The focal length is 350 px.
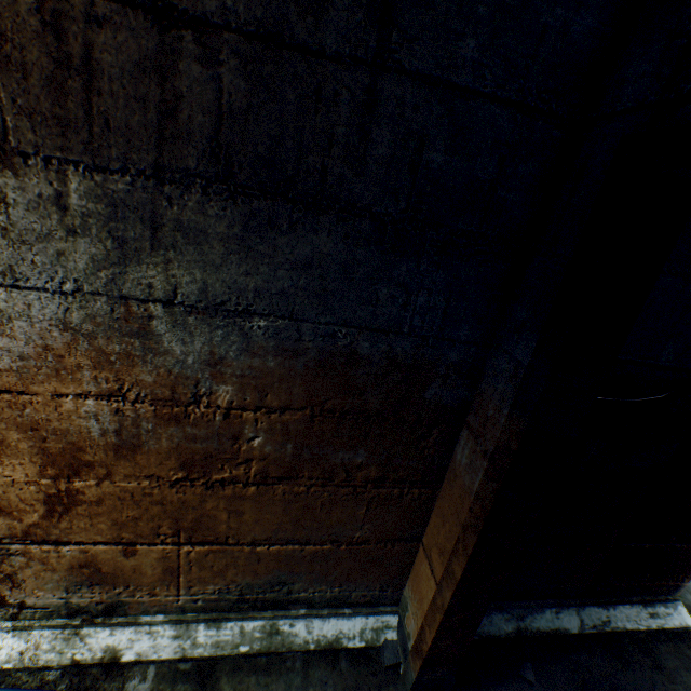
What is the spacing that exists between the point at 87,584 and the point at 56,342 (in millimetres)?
1063

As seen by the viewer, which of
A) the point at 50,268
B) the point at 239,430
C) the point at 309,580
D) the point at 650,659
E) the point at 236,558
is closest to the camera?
the point at 50,268

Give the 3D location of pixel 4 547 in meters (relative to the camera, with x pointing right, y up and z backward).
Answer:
(-1.24, -0.74, -1.26)

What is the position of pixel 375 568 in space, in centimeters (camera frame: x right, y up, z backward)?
(14, -103, -159)

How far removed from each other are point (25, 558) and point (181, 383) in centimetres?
98

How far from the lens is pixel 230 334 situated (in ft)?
3.48

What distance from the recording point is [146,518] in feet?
4.25

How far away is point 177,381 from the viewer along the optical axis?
1098mm

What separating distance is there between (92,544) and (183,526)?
1.11ft

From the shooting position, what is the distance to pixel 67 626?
4.72 feet

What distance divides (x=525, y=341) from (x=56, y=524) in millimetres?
1733

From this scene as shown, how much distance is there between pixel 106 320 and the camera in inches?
39.1

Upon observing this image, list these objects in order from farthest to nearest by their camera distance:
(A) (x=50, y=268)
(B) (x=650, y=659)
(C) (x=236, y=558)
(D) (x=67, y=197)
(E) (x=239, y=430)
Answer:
(B) (x=650, y=659) → (C) (x=236, y=558) → (E) (x=239, y=430) → (A) (x=50, y=268) → (D) (x=67, y=197)

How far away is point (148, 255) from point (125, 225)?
0.09 metres

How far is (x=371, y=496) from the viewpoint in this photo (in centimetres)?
141

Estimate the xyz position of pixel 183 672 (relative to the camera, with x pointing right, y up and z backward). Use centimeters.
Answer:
(-70, -140, -149)

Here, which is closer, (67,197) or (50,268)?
(67,197)

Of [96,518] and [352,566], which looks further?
[352,566]

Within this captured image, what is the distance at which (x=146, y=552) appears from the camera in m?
1.36

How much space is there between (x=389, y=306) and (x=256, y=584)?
53.7 inches

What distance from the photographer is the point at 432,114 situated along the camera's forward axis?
2.93ft

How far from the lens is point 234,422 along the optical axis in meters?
1.19

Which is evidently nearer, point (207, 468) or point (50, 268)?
point (50, 268)
